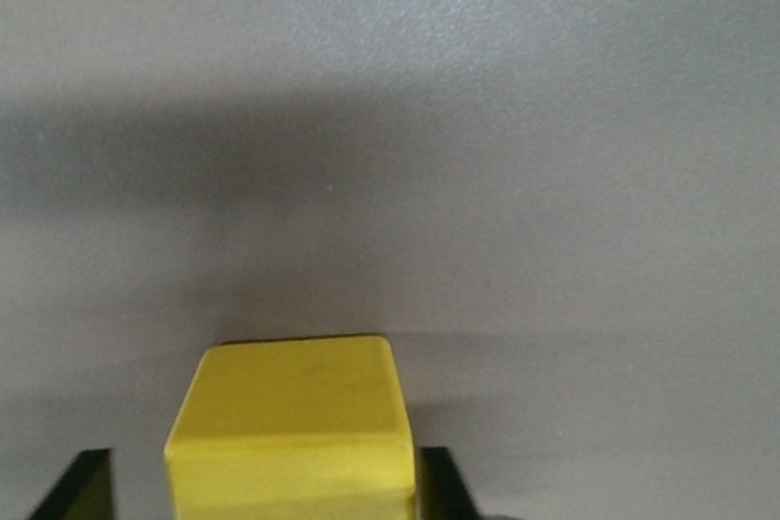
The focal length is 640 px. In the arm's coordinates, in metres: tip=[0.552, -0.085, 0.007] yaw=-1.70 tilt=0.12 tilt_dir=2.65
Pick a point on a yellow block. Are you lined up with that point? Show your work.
Yellow block: pixel (294, 492)
Going straight down, the gripper lands at: (265, 470)
Error right in the image ≈ 0.009 m
Error up in the image ≈ 0.011 m (as if seen from straight overhead; perspective puts the point's pixel below the landing spot)
Image right, in the arm's axes = (cos(yaw), sin(yaw)) = (cos(-1.70), sin(-1.70)) = (-0.129, -0.992)
Image up, in the arm's axes = (-sin(yaw), cos(yaw)) = (0.992, -0.129)
Move = error right × image right + error up × image up = 0.009 × (-0.129, -0.992) + 0.011 × (0.992, -0.129) = (0.010, -0.010) m
Target = tip + move = (0.552, -0.085) + (0.010, -0.010) = (0.562, -0.095) m
Distance to move = √(0.010² + (-0.010)²) = 0.014 m
Lined up (within 0.02 m)? 0.014 < 0.02, so yes
